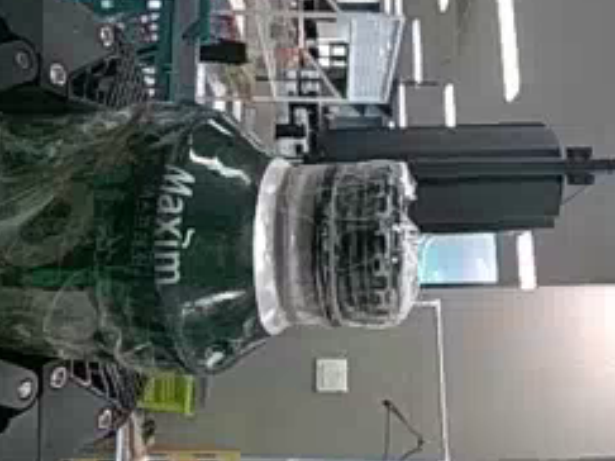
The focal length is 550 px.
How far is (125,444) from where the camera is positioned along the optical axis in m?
1.902

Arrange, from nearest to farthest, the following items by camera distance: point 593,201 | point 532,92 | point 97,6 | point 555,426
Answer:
point 97,6, point 555,426, point 593,201, point 532,92

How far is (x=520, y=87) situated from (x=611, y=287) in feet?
8.328

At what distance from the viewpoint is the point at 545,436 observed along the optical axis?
2.105 meters

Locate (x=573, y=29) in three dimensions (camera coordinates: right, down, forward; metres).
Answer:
(1.693, -1.283, 3.337)

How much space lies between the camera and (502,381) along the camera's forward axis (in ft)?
7.088

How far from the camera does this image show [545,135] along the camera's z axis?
1630mm

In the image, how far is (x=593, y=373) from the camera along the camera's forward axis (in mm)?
2136

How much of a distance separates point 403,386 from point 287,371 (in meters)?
0.470

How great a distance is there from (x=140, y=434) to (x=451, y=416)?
1.167 metres

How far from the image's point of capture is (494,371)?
217.2cm

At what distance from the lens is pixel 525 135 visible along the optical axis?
163.6 cm

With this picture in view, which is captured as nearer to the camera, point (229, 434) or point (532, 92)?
point (229, 434)

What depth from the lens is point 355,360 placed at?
7.259 ft

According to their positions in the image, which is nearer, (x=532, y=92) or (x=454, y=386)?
(x=454, y=386)

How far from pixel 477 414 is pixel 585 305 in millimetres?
642

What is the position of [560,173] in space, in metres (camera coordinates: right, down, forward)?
(0.739, -0.166, 1.542)
